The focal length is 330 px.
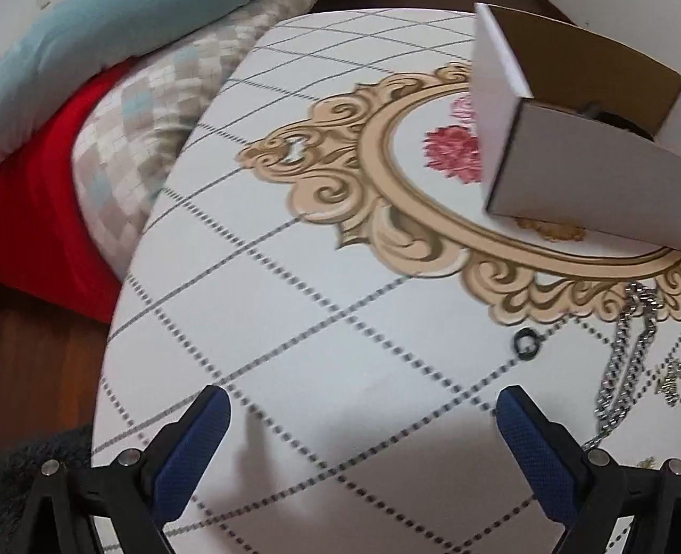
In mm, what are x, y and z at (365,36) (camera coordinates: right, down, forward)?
(19, -225, 244)

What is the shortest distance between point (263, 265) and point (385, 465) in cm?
10.5

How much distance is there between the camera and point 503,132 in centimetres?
10.9

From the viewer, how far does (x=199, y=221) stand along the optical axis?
175 millimetres

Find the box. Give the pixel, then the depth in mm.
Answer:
(615, 181), 99 mm

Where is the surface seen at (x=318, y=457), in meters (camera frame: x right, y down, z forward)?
(-0.009, 0.071, 0.115)

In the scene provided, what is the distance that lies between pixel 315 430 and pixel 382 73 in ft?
0.773

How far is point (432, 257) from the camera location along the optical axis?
5.63 inches

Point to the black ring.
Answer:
(525, 344)

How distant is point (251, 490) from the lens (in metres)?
0.112

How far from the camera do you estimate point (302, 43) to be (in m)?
0.254

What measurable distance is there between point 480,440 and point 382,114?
188 mm

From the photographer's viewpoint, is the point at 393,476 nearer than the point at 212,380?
Yes

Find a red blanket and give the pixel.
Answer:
[40,229]

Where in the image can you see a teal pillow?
(120, 38)

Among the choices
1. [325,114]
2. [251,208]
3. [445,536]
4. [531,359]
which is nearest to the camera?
[445,536]

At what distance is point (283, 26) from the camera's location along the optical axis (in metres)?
0.286

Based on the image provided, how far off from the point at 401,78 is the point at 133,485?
26.3 centimetres

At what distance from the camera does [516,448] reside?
0.083 meters

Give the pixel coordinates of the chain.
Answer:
[625, 357]

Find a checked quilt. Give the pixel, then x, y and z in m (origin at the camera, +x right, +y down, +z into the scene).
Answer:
[147, 112], at (-0.175, -0.148, 0.229)

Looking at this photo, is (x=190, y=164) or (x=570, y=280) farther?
(x=190, y=164)

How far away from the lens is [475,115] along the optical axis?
0.559 feet
